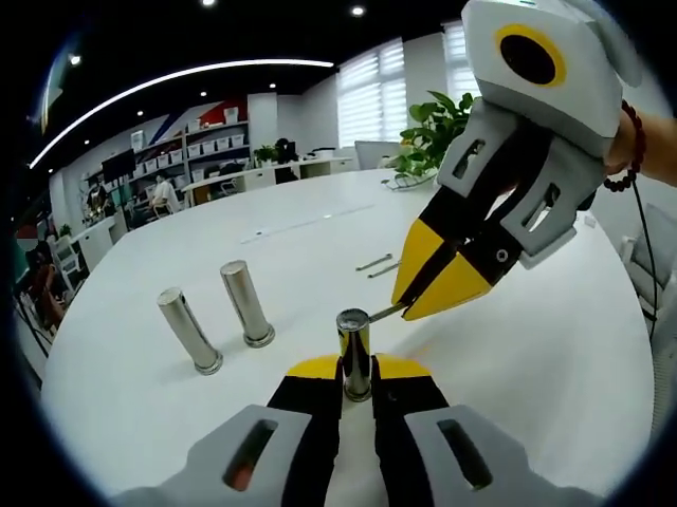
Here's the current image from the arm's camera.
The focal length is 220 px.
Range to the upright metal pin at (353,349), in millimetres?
The depth is 94 millimetres.

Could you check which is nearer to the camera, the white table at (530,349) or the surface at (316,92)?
Going with the white table at (530,349).

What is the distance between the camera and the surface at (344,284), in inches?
Looks like 9 inches.

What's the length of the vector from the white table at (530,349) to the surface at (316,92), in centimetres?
Straight line: 567 centimetres.

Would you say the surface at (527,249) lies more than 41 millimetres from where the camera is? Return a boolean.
True

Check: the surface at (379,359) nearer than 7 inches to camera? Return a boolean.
True

